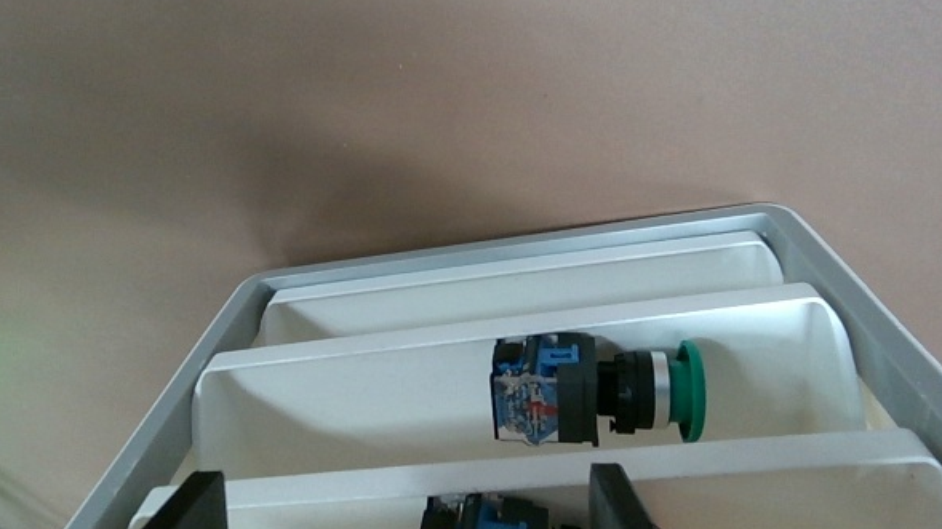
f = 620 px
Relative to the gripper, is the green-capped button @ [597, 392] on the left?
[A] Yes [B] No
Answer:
[B] No
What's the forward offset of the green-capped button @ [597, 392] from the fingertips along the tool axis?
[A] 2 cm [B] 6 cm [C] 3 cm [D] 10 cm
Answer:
[B] 6 cm
